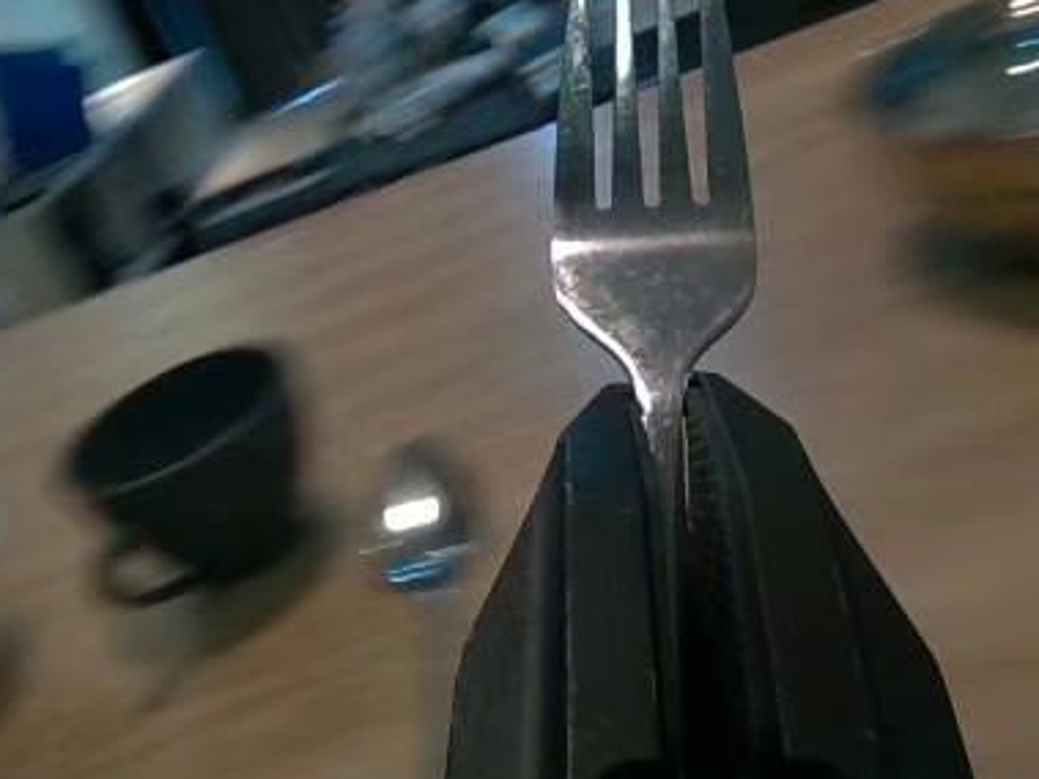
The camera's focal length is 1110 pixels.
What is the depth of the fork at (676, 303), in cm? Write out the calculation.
Actual span ≈ 2.0 cm
Edge pixels: (560, 303), (747, 303)
Apparent span = 747 - 560 = 187 px
Distance from the camera = focal length * actual span / apparent span = 1110 * 2.0 / 187 = 11.9 cm
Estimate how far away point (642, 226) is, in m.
0.125
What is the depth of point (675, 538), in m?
0.090
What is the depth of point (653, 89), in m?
0.138
